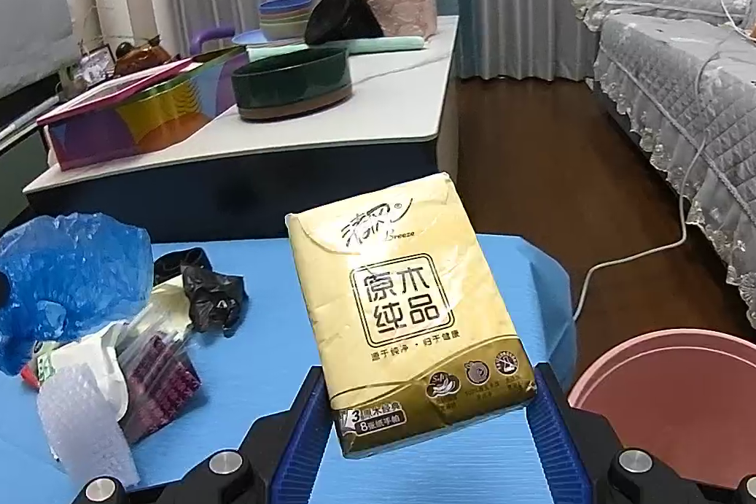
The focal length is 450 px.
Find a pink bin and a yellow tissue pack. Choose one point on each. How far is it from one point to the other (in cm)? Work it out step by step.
Pink bin: at (714, 432), depth ~ 35.8 cm
Yellow tissue pack: at (408, 315), depth ~ 11.2 cm
Gap in the image plane ~ 32.6 cm
Depth gap = 35.8 - 11.2 = 24.6 cm
Straight-line distance = sqrt(gap in the image plane**2 + depth gap**2) = sqrt(32.6**2 + 24.6**2) = 40.8 cm
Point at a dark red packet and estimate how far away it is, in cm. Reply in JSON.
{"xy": [164, 392], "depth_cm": 26.6}
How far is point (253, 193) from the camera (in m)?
0.41
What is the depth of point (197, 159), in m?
0.40
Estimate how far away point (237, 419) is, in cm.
26.9
